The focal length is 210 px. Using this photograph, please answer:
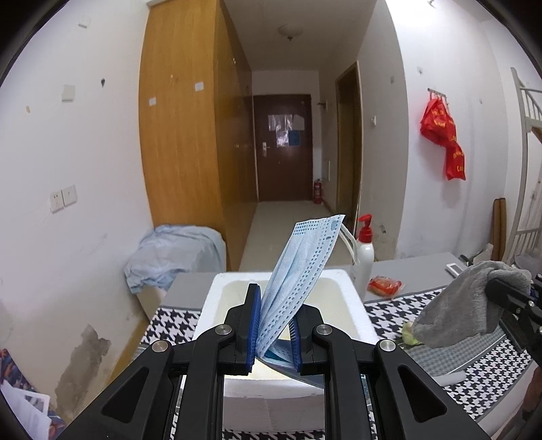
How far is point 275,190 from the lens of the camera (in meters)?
3.842

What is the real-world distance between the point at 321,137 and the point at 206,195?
9.335 ft

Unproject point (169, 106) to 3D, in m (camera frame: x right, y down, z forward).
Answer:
(-0.694, -0.870, 1.074)

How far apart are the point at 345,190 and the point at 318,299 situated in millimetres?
2710

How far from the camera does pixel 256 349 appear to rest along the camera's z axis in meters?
0.085

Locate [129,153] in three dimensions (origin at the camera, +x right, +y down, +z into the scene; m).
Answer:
(-0.950, -0.548, 1.066)

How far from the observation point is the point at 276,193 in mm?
3861

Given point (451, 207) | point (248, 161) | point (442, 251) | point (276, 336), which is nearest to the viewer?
point (276, 336)

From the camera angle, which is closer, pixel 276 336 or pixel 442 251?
pixel 276 336

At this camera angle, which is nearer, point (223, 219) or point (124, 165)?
point (124, 165)

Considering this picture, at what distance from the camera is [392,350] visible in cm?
6.1

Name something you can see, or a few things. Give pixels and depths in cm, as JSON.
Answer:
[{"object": "white foam box", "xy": [217, 288], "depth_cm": 25.2}, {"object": "blue face mask", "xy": [301, 271], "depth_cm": 10.5}]

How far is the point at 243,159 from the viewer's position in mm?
2276

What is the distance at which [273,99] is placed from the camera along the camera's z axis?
3.149 m

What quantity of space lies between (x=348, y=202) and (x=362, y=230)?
2.593m

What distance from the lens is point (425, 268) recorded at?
501 mm

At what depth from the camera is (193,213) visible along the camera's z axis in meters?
1.404

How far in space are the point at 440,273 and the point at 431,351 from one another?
0.306m
